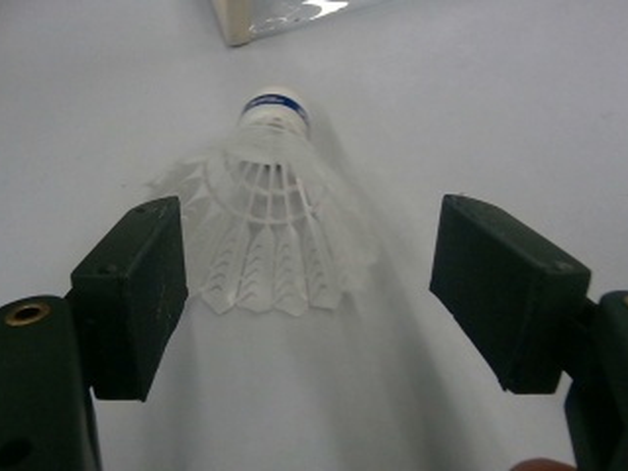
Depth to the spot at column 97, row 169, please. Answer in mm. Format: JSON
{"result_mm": 176}

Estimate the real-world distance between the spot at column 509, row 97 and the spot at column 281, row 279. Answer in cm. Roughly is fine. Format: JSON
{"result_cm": 11}

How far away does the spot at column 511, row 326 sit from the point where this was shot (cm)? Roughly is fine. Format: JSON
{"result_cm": 8}

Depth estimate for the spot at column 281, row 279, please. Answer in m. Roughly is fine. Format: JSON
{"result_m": 0.14}

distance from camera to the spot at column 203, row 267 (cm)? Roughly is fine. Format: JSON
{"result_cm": 15}

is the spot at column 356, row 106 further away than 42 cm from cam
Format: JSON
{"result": false}

